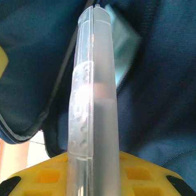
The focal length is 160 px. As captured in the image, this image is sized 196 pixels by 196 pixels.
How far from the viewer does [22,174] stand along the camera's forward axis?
6.3cm

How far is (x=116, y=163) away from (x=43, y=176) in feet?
0.10

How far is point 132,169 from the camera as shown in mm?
70

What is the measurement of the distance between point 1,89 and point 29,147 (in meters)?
0.62

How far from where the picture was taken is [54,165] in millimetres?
71

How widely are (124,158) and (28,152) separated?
72.2 centimetres

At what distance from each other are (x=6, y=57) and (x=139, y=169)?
125 millimetres

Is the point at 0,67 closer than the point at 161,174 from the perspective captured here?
No

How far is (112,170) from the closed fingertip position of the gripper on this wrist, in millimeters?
35

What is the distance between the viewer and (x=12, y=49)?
0.14m

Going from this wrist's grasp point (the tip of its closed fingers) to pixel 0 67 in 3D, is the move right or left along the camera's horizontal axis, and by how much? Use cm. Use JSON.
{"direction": "left", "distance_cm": 7.1}

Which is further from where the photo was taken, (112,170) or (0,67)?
(0,67)

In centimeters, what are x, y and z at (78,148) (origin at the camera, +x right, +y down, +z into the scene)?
(-0.8, 1.9, 6.1)

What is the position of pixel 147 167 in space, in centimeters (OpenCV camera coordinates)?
(2.1, 3.0, 7.0)

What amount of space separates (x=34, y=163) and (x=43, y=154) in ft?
0.35

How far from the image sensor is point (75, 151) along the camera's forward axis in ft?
0.20

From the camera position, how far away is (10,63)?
141mm

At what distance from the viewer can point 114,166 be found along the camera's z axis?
2.39 inches

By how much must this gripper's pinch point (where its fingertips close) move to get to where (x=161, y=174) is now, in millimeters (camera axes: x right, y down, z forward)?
(29, -5, -28)

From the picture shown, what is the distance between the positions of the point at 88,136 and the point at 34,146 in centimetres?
64.2

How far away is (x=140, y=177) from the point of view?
6.5 cm

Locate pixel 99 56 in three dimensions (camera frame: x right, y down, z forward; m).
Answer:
(0.001, -0.019, 0.076)

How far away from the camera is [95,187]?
0.06 metres
